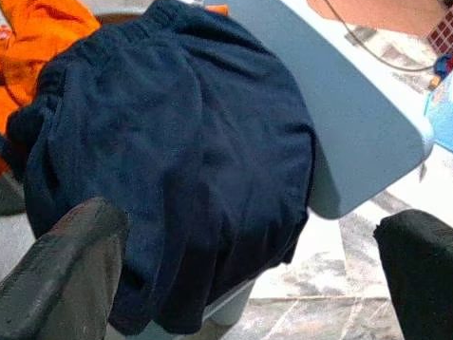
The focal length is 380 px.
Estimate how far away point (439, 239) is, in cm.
7.8
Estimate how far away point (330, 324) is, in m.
0.970
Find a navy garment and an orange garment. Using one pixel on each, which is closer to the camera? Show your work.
Navy garment: at (168, 116), depth: about 33.3 cm
Orange garment: at (47, 19), depth: about 39.4 cm
Depths: 33.3 < 39.4
Closer to the camera: navy garment
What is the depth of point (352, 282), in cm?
105.1
